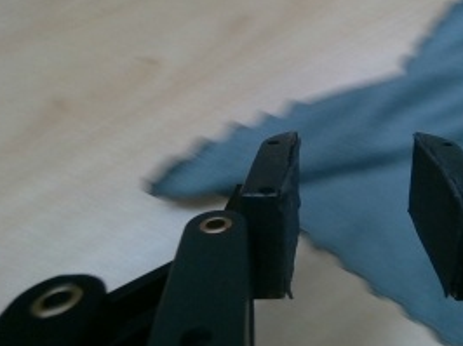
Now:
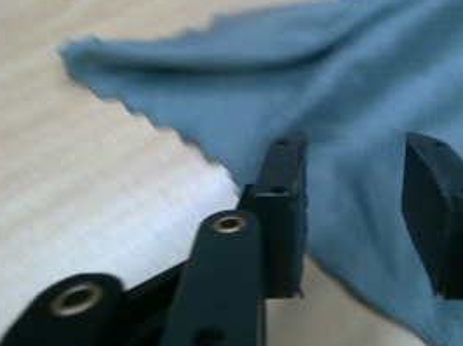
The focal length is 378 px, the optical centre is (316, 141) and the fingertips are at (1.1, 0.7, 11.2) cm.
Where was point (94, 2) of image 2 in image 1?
[182, 66]
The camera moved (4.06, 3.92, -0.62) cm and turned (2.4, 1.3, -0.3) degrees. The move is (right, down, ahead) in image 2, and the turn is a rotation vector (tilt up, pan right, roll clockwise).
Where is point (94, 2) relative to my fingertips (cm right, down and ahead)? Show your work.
In image 1: (182, 66)
Lens distortion: small
Corrected for the turn = (182, 66) rotated by (-2.4, -1.3, 0.3) degrees = (174, 81)
Shift in x = 174 - 94 = 80 px
Pixels from centre = 174 - 316 = -142 px
Depth = (focal length * move right - pixels from centre * move ahead) / shift = (378 * 4.06 - (-142) * (-0.62)) / 80 = (1534.68 - 88.04) / 80 = 1446.64 / 80 = 18.1 cm
Right of the camera ~ -10.8 cm
Down from the camera ~ -6.7 cm
From the fingertips = (right, down, depth) - fingertips = (-10.8, -6.7, 18.1) - (1.1, 0.7, 11.2) = (-11.9, -7.4, 6.9) cm
Would the fingertips close on that exact spot? no
